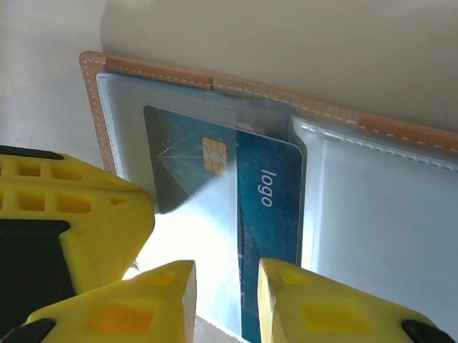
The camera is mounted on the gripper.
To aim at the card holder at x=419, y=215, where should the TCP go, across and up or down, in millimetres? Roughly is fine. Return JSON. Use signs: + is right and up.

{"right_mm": 40, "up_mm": 22}

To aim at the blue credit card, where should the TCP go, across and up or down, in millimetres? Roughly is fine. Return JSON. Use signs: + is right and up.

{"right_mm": -11, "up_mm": 17}

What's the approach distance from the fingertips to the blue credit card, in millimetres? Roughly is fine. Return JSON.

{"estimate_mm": 35}

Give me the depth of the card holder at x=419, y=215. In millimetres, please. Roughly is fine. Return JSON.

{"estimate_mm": 81}

